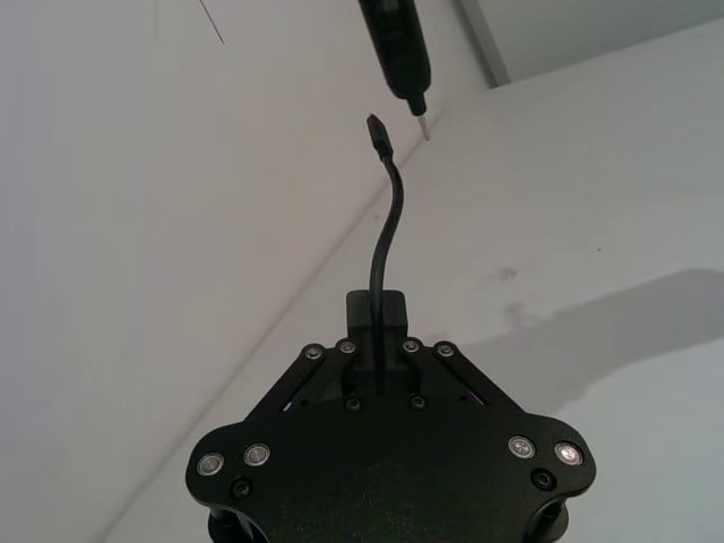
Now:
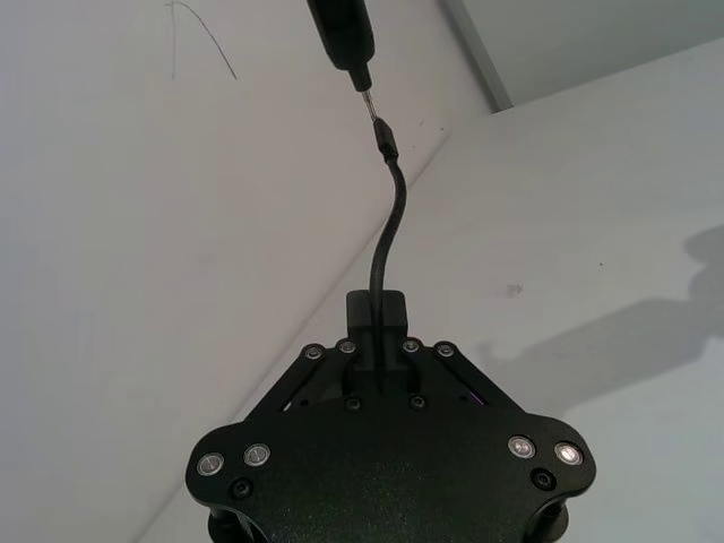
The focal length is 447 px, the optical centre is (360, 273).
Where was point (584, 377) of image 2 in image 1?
[581, 365]
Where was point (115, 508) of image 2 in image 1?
[93, 491]
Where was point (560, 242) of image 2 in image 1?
[558, 225]
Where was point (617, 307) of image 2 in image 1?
[616, 293]
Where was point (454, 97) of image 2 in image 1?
[451, 71]
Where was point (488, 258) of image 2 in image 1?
[483, 239]
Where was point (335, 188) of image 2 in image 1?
[326, 163]
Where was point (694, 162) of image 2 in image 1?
[698, 144]
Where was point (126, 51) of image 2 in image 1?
out of view
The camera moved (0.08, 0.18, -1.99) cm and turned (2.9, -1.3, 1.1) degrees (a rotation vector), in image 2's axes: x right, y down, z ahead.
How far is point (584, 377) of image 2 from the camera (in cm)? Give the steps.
Match in image 1: (581, 365)
Lens distortion: small
Corrected for the turn = (581, 365) rotated by (-2.9, 1.3, -1.1) degrees = (598, 386)
Parallax in x = 598 - 584 = 14 px
Pixels from centre = 598 - 360 = 238 px
Depth = (focal length * move right - pixels from centre * move ahead) / parallax = (447 * 0.08 - 238 * (-1.99)) / 14 = (35.76 - (-473.62)) / 14 = 509.38 / 14 = 36.4 cm
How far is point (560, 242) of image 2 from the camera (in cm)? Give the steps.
Match in image 1: (558, 225)
Lens distortion: small
Corrected for the turn = (558, 225) rotated by (-2.9, 1.3, -1.1) degrees = (569, 243)
Parallax in x = 569 - 560 = 9 px, too small to triangulate
Depth by eye ~ 51.7 cm
